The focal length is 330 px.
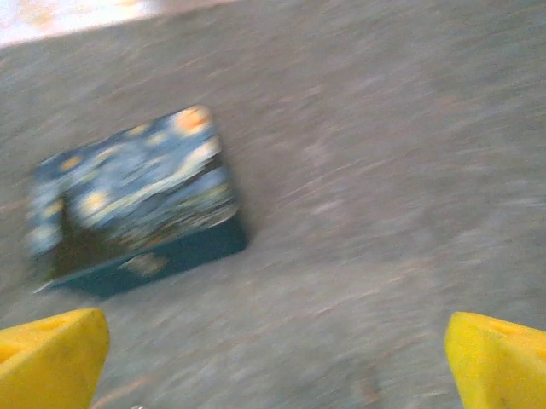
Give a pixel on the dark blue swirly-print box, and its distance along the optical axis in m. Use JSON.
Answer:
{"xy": [128, 192], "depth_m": 0.282}

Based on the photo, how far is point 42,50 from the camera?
1.720ft

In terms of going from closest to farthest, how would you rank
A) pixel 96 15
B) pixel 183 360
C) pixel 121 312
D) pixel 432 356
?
pixel 432 356 → pixel 183 360 → pixel 121 312 → pixel 96 15

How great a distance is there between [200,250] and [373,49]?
324mm

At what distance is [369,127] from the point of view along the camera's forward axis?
365mm

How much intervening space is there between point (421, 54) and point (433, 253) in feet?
0.820

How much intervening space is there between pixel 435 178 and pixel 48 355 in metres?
0.332

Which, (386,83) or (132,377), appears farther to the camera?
(386,83)

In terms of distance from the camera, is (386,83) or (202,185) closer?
(202,185)

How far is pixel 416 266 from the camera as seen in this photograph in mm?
292

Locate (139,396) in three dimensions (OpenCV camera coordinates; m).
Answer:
(-0.116, 0.165, 0.279)

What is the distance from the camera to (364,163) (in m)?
0.346

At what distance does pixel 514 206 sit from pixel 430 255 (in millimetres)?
93

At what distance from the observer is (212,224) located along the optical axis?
0.259m

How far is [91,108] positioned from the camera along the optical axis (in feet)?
1.465

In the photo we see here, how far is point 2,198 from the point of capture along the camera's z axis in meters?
0.399

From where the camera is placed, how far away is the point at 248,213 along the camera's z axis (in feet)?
1.116

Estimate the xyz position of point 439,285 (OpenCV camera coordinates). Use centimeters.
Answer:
(13.9, 7.2, 28.2)
